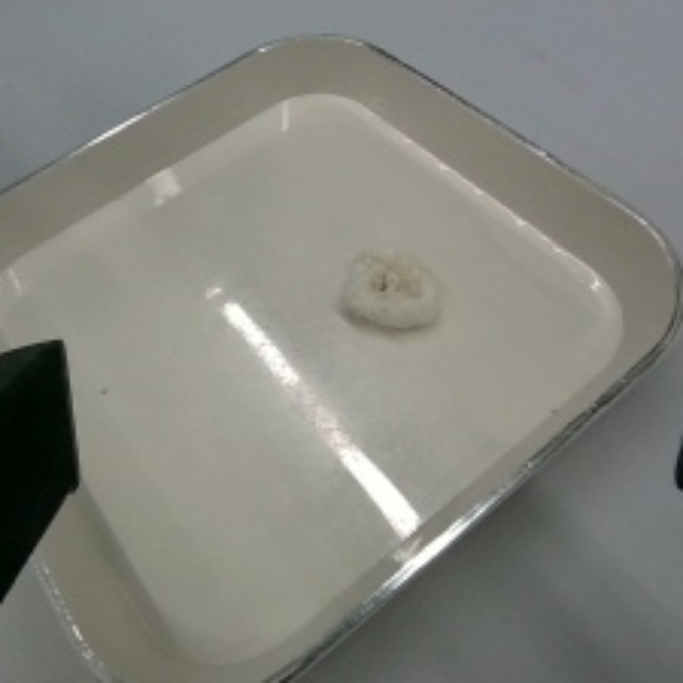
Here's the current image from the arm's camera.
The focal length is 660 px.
**Question:** Considering the location of the white puff at (390, 289), what displacement along the camera's left/right, up/down and forward/back would the tray at (305, 438) need to reach it? (Unit: cm)
**Answer:** right: 2.1, up: 3.4, forward: 1.2

**Question:** Robot gripper fingers open to 4 centimeters: is the white puff at (390, 289) too wide to fit between them?
**Answer:** no

